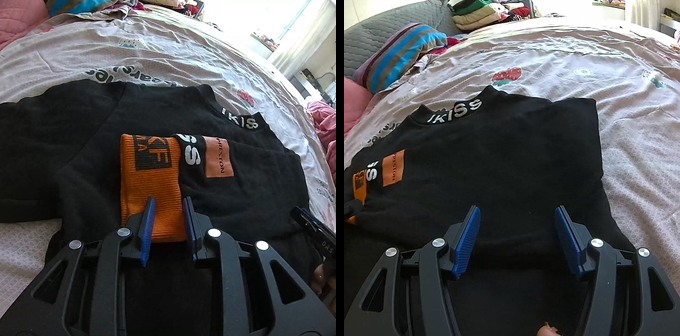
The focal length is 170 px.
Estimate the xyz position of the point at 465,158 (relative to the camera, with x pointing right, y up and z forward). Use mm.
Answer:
(-48, 10, 168)

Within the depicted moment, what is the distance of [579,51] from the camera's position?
30.5 centimetres

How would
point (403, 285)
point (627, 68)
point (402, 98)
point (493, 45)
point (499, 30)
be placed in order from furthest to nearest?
point (499, 30) > point (493, 45) > point (402, 98) > point (627, 68) > point (403, 285)

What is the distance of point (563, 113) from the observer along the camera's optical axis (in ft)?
0.533

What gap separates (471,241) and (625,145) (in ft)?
0.532

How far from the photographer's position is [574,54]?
0.298 meters

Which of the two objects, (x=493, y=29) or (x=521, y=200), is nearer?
(x=521, y=200)

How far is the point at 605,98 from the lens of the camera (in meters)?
0.191

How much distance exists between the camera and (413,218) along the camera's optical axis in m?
0.138

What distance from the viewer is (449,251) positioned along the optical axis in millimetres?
72

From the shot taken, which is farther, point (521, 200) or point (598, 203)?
point (521, 200)

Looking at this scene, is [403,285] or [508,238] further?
[508,238]

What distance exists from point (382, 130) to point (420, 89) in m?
0.159

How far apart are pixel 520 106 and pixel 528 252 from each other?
0.161 meters

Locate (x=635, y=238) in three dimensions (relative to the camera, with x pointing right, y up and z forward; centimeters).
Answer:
(8.9, -5.2, 9.0)

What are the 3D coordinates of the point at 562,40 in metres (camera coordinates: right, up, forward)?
(0.146, 0.378, 0.375)

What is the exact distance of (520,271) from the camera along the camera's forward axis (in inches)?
3.71

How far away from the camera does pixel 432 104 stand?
0.281 metres

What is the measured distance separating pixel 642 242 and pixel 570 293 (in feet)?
0.206

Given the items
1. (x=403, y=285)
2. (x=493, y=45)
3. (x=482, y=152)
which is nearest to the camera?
(x=403, y=285)

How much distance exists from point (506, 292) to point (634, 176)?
0.137m

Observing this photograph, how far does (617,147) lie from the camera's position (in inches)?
5.66

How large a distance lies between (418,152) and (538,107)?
16.0cm
